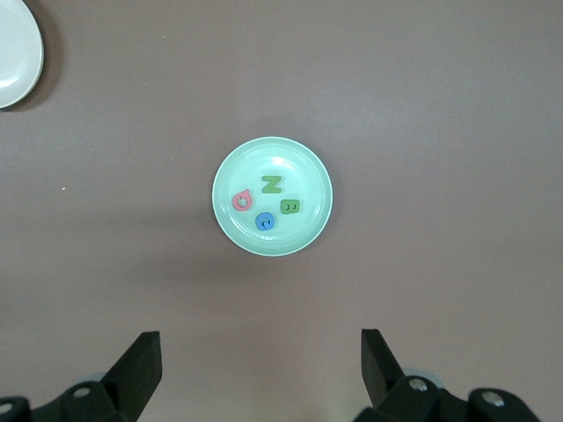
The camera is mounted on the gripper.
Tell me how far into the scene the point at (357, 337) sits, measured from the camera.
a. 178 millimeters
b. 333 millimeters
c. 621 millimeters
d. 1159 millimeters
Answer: c
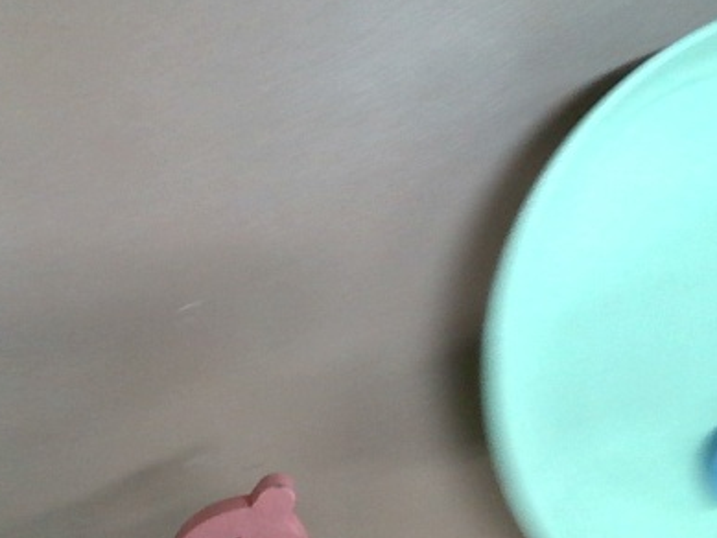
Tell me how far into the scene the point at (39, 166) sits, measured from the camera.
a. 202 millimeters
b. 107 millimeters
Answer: a
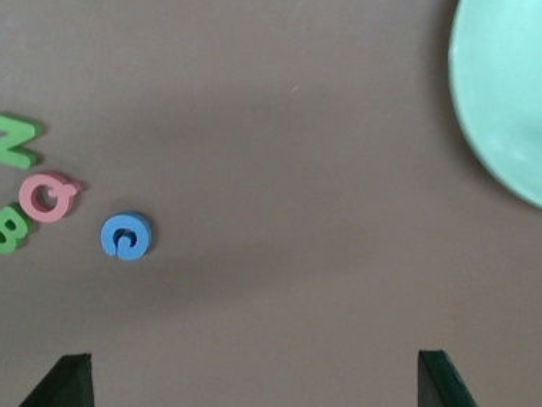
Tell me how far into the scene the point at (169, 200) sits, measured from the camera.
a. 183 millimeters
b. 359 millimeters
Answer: b
